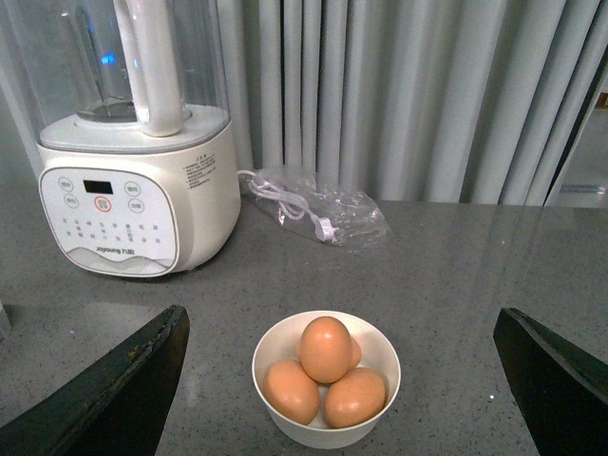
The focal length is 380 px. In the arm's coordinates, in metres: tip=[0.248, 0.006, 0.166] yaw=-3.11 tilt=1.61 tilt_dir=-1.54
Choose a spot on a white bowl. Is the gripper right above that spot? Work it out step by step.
White bowl: pixel (327, 432)
Where the gripper would land: below the image
Offset right in the image ~ 0.004 m
Offset up in the image ~ 0.087 m
Image right, in the arm's axes = (cos(yaw), sin(yaw)) = (cos(-3.11), sin(-3.11)) = (-1.000, -0.032)
Image up, in the arm's axes = (-sin(yaw), cos(yaw)) = (0.032, -1.000)
Move = offset right * image right + offset up * image up = 0.004 * (-1.000, -0.032) + 0.087 * (0.032, -1.000) = (-0.001, -0.087) m
Goal = tip + move = (0.248, 0.006) + (-0.001, -0.087) = (0.247, -0.081) m
Distance to move = sqrt((-0.001)**2 + (-0.087)**2) = 0.087 m
Lined up (within 0.02 m)? 0.087 >= 0.02, so no
